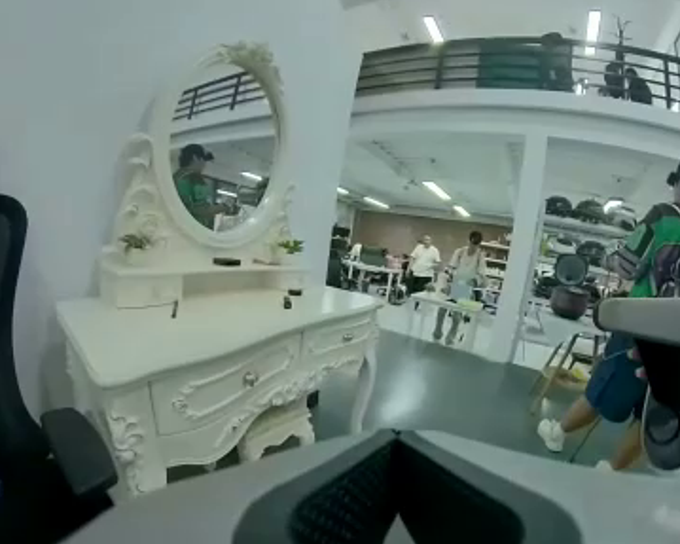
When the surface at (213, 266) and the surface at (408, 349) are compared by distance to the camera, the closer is the surface at (213, 266).
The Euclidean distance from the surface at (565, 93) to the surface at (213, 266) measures 335.1 cm.
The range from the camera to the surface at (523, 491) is 5.0 cm.
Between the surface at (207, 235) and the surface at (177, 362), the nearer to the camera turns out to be the surface at (177, 362).
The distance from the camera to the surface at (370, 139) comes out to 371.5 cm.
